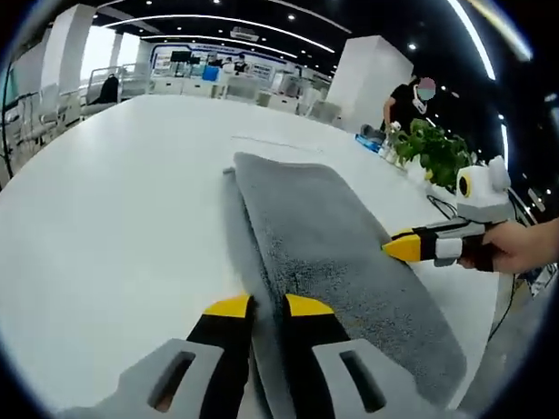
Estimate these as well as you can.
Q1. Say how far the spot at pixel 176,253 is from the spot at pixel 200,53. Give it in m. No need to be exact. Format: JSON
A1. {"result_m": 6.6}

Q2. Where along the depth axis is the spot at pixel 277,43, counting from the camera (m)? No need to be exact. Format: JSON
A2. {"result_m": 4.3}

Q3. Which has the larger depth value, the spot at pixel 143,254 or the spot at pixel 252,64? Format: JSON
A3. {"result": "spot at pixel 252,64"}

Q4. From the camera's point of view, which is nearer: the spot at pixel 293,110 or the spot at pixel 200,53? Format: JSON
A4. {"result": "spot at pixel 293,110"}

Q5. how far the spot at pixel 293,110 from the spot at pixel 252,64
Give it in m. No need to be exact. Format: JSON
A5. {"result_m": 4.0}

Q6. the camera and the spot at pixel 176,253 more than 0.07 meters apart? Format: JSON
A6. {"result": true}

